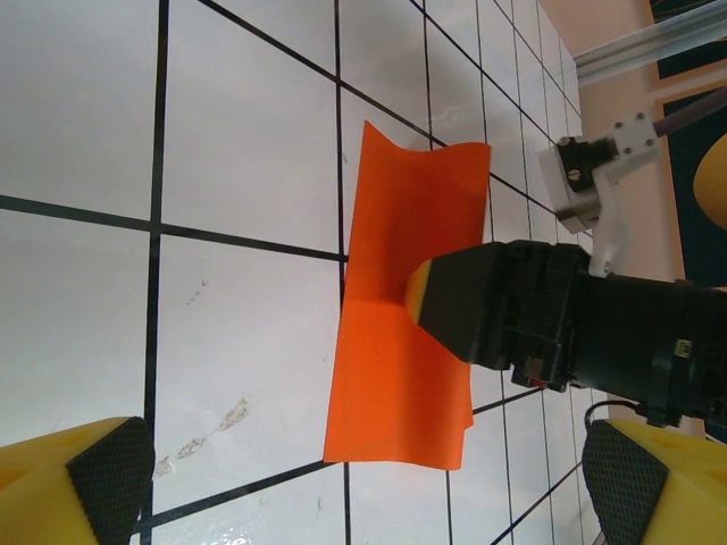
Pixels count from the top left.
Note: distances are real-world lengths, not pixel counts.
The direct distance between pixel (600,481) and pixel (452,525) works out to 24.0 cm.
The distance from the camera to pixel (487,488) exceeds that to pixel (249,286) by 14.9 cm.
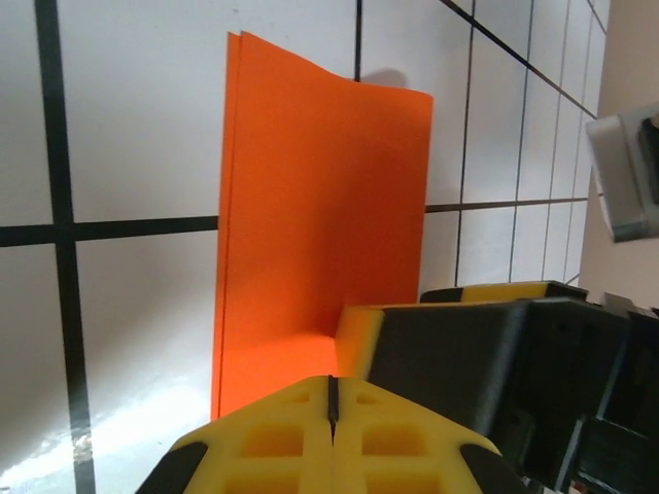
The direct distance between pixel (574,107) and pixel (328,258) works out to 39.3 cm.
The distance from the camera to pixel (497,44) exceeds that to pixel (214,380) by 12.7 cm.
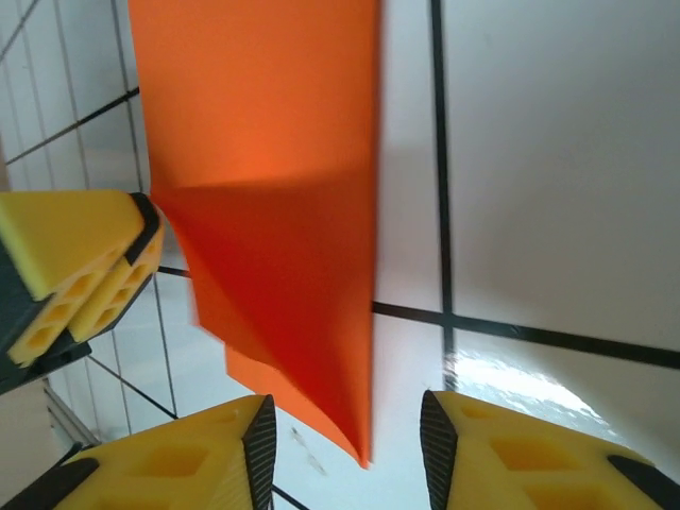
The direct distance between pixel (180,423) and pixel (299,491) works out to 13.3 cm.
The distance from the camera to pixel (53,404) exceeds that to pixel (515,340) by 47.3 cm.
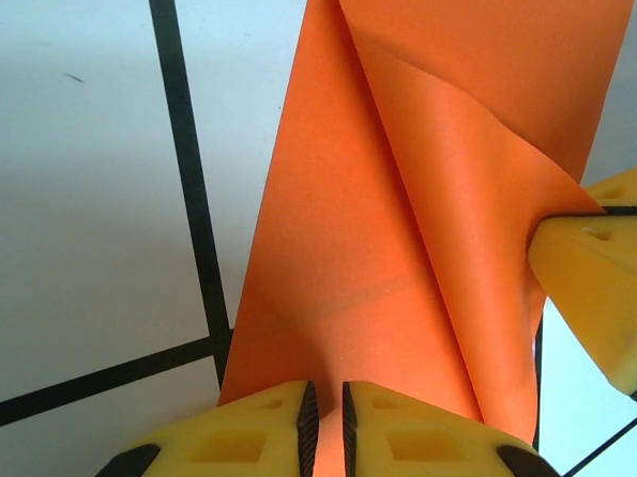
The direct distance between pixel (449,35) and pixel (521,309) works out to 6.9 cm.
